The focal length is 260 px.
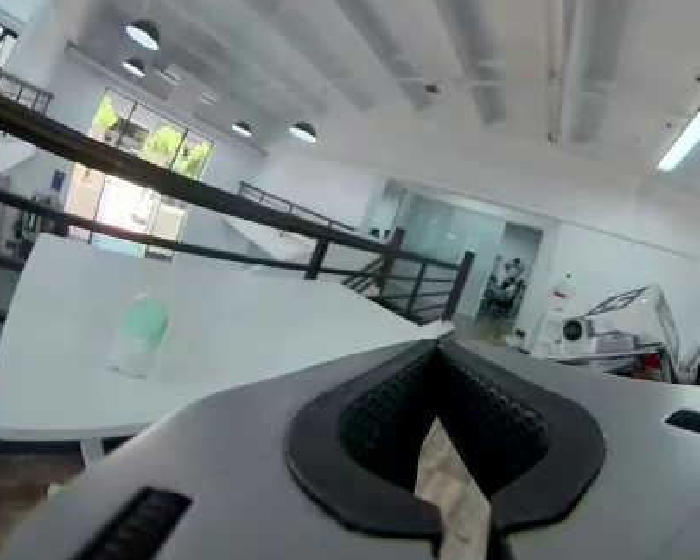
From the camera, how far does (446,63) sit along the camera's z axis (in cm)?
289.5

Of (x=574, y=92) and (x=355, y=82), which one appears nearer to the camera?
(x=574, y=92)

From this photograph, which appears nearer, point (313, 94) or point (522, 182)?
point (522, 182)

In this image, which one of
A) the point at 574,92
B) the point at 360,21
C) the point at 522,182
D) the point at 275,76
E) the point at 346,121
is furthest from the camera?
the point at 346,121

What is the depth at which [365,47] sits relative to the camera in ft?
11.03

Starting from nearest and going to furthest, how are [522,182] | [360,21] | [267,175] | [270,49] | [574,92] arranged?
[574,92] < [360,21] < [522,182] < [270,49] < [267,175]

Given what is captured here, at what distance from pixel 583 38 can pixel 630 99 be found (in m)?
1.20

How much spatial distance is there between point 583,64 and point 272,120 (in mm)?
8012

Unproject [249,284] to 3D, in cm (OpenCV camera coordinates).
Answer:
(-39.0, 2.5, 106.0)

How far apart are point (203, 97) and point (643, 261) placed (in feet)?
31.77

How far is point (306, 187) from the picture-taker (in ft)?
22.49

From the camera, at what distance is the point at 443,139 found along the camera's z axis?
448.7cm

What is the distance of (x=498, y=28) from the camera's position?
177.9 centimetres

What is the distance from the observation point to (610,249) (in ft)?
8.65

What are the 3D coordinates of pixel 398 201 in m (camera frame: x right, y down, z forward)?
(1.275, -2.143, 6.886)

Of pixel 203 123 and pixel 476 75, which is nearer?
pixel 476 75

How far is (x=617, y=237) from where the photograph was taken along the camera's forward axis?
100.72 inches

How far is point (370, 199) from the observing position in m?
5.64

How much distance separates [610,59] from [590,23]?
0.57 metres

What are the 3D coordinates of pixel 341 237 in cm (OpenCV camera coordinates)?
(-5.7, -25.3, 160.7)

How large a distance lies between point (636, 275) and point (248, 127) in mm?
9090

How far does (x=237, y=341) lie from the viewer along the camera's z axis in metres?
0.67

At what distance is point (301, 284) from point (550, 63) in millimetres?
3393
